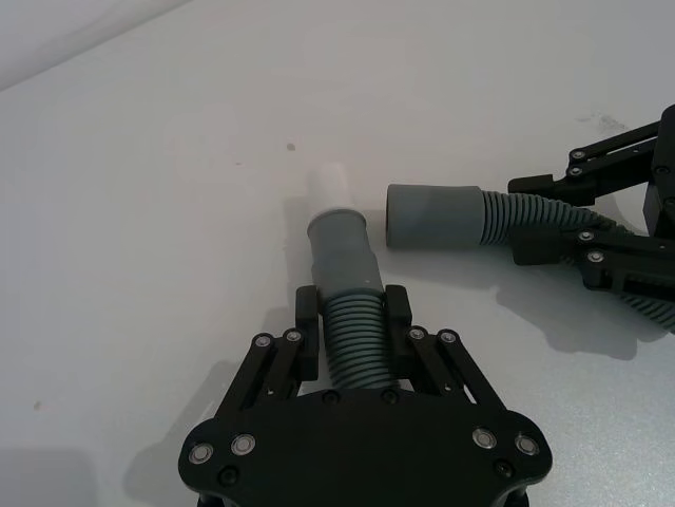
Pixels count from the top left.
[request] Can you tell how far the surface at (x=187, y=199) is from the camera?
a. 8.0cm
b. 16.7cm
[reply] b
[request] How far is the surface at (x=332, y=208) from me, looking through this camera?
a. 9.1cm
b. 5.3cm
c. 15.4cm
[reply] c
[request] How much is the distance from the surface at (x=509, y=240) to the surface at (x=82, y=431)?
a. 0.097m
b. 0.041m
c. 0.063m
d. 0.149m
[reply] d
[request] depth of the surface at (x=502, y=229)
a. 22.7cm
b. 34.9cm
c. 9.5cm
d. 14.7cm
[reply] d
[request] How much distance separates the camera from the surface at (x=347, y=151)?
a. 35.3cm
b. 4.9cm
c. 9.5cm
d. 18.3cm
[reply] d
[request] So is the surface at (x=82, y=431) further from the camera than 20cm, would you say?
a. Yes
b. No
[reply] b
